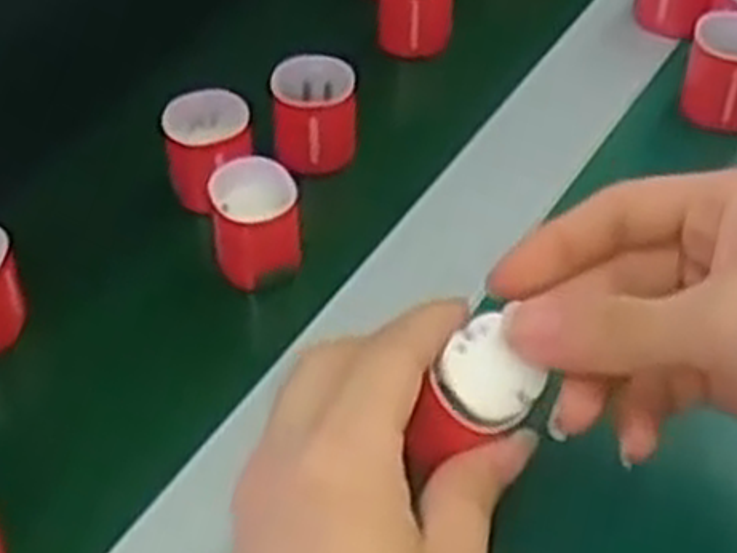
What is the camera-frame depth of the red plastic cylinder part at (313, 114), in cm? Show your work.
Edges: (313, 53), (313, 176)
Actual span parallel to the image plane ≈ 4.6 cm
Span in pixels = 176 - 53 = 123 px
Focal length ≈ 1280 px
Depth = focal length * actual span / span in pixels = 1280 * 4.6 / 123 = 47.9 cm
